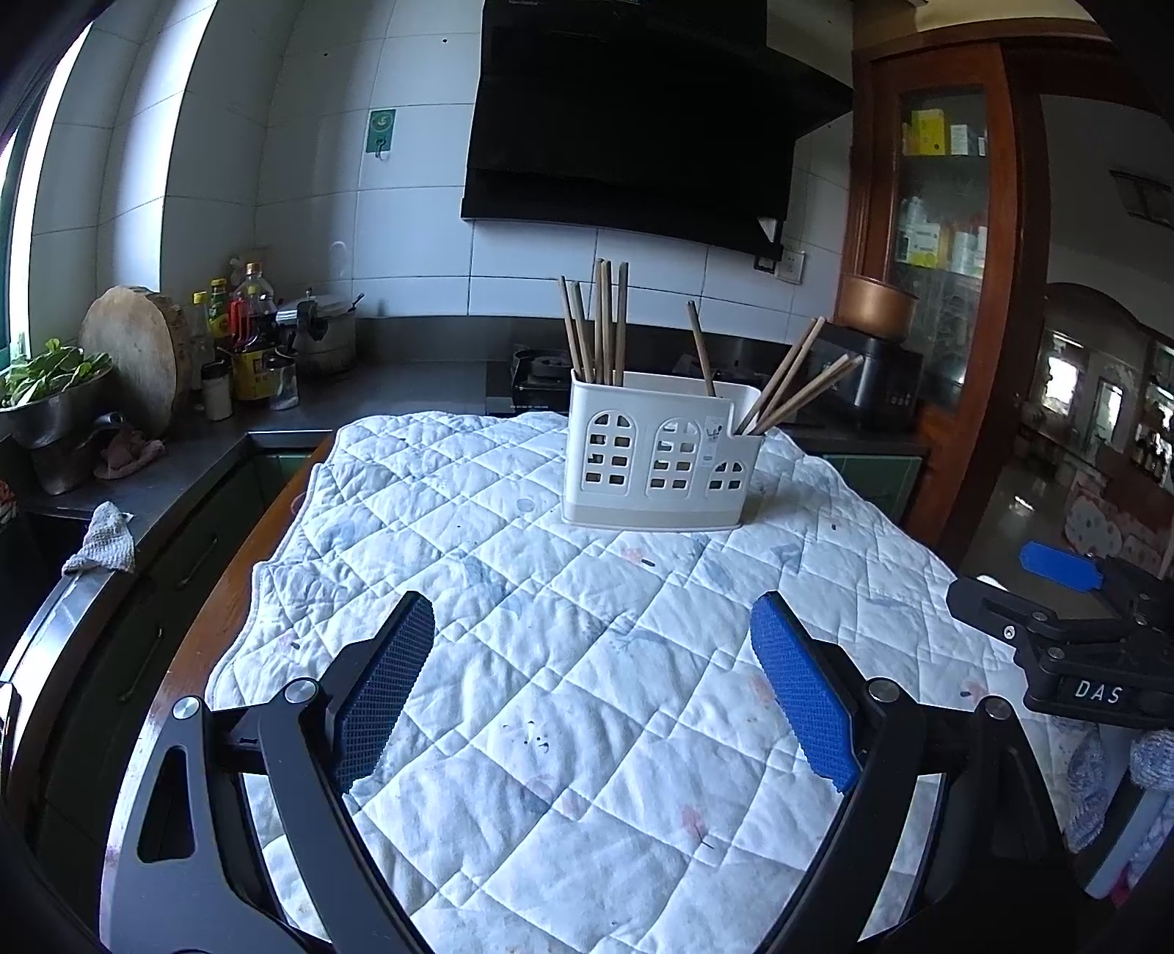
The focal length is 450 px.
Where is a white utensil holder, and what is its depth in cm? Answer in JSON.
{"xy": [654, 452], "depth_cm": 41.2}
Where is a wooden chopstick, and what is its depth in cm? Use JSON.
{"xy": [703, 356], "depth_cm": 37.0}
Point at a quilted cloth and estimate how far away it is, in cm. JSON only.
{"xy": [593, 773], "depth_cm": 21.0}
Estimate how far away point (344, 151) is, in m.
0.825
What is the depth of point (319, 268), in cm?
95.8
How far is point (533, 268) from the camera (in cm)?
110.0
